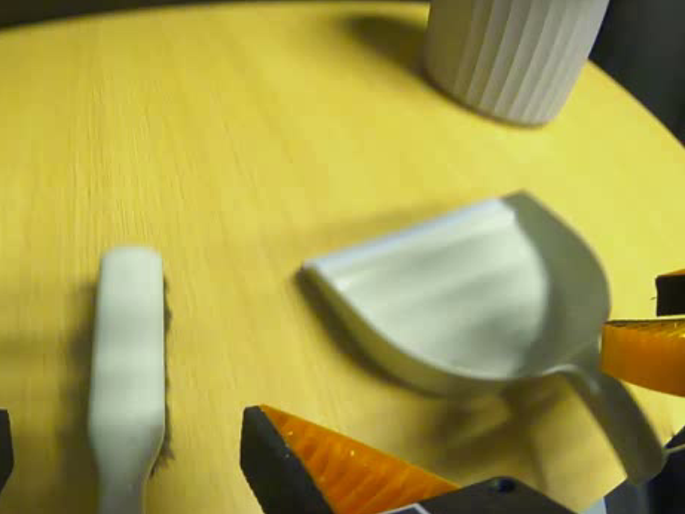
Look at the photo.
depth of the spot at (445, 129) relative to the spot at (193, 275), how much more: 17.6 centimetres.
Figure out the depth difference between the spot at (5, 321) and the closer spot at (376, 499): 14.7 centimetres.
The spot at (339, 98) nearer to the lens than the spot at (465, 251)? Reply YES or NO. NO.
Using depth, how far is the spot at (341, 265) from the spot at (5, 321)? 23.0 centimetres.
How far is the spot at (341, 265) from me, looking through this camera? 32.6 centimetres.
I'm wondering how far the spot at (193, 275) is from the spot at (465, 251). 20.7 centimetres.
